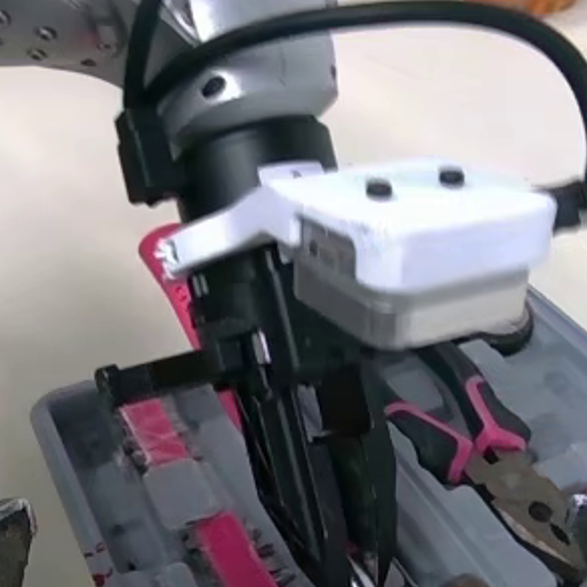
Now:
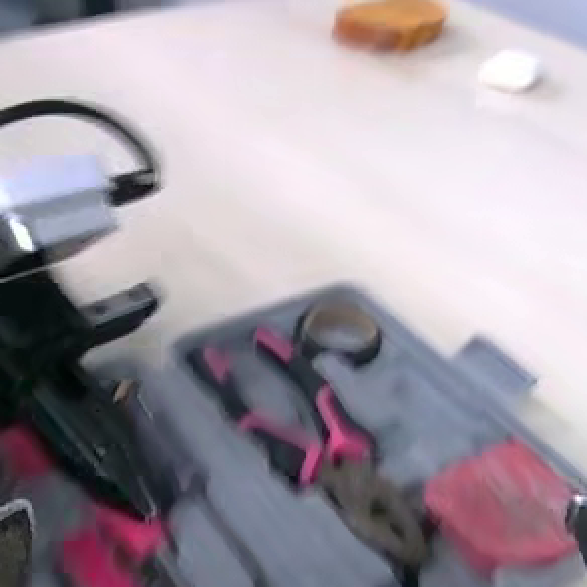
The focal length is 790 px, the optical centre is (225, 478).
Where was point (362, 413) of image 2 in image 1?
[517, 404]
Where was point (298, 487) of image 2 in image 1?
[448, 481]
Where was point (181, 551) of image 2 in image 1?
hidden
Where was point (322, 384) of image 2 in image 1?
[473, 372]
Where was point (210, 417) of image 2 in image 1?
hidden
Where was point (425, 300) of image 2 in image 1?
[576, 284]
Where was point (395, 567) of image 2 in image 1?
[556, 574]
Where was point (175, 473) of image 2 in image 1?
hidden
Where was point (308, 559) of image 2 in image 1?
[465, 562]
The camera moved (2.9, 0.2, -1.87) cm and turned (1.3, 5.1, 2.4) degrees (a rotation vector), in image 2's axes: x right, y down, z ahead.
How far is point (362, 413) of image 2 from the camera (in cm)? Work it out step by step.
Match in image 1: (517, 404)
Lens distortion: small
Without the rotation = (517, 404) rotated by (-1.3, -5.1, -2.4) degrees = (436, 414)
Shift in x = 436 − 362 = 74 px
Pixels from centre = 436 − 225 = 211 px
Depth = (focal length × move right − pixels from centre × move ahead) ÷ shift = (790 × 2.9 − 211 × (-1.87)) ÷ 74 = (2291 − (-394.57)) ÷ 74 = 2685.57 ÷ 74 = 36.3 cm
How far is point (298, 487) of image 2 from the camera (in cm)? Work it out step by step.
Match in image 1: (448, 481)
Lens distortion: small
Without the rotation = (448, 481) rotated by (-1.3, -5.1, -2.4) degrees = (374, 491)
Shift in x = 374 − 298 = 76 px
Pixels from centre = 374 − 225 = 149 px
Depth = (focal length × move right − pixels from centre × move ahead) ÷ shift = (790 × 2.9 − 149 × (-1.87)) ÷ 76 = (2291 − (-278.63)) ÷ 76 = 2569.63 ÷ 76 = 33.8 cm
